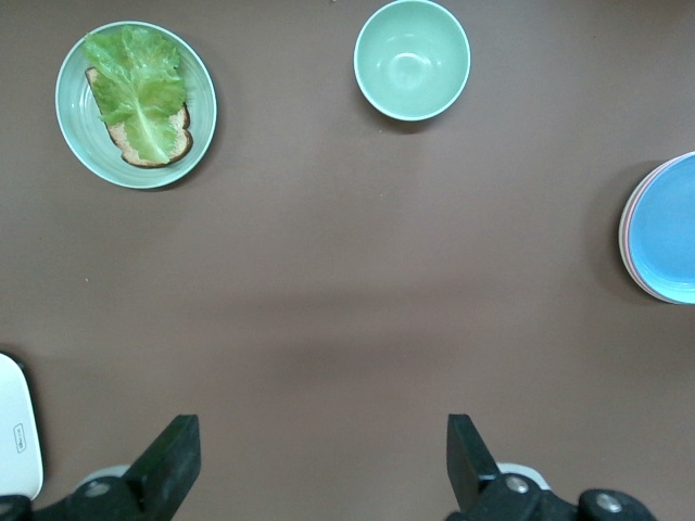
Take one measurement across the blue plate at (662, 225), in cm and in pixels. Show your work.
True size ~ 15.6 cm
Edge pixels: (661, 173), (661, 294)
Size in the image = 294 - 173 = 121 px
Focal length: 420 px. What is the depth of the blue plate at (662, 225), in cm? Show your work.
Distance from the camera = focal length * true size / size in the image = 420 * 15.6 / 121 = 54.1 cm
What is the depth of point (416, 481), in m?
0.611
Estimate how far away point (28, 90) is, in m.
0.543
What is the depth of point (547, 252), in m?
0.566
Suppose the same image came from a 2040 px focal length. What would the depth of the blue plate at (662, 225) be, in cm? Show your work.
Distance from the camera = focal length * true size / size in the image = 2040 * 15.6 / 121 = 263.0 cm
